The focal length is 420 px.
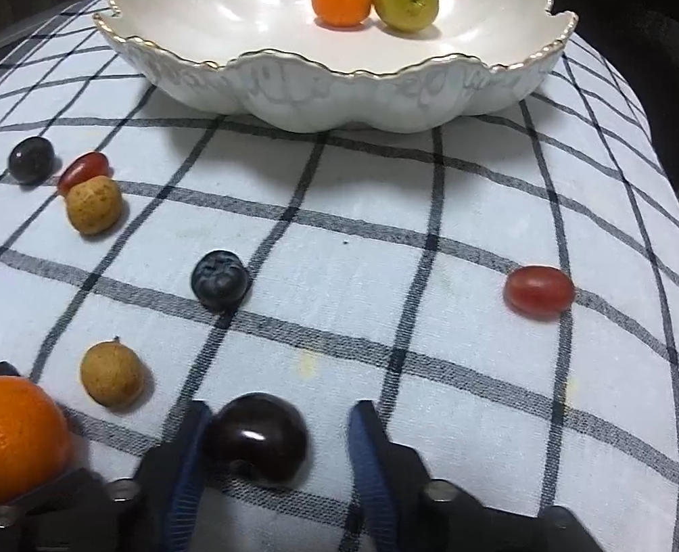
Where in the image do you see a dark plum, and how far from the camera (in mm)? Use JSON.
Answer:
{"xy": [258, 446], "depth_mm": 101}

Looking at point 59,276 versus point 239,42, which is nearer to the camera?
point 59,276

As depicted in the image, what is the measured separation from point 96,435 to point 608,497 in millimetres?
176

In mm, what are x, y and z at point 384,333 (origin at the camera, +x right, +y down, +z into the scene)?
(16, 20, 143)

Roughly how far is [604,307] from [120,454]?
0.630 feet

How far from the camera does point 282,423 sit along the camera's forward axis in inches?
4.17

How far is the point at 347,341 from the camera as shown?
0.141 m

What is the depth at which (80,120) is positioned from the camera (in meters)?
0.213

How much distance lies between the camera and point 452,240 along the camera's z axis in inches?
6.60

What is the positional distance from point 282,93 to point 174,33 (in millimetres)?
157

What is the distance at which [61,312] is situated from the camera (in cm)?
13.9

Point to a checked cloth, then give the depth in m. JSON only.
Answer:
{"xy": [410, 254], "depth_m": 0.163}

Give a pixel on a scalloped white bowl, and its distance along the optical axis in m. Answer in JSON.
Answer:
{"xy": [207, 10], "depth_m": 0.257}

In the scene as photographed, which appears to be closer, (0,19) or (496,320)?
(496,320)

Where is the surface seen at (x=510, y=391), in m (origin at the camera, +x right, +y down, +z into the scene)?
(0.060, 0.038, 0.132)

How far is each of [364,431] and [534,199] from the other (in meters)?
0.141

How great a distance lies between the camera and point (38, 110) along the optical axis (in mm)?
221

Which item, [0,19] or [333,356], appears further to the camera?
[0,19]

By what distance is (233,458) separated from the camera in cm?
10.0

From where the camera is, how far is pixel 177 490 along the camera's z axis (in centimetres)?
7.4
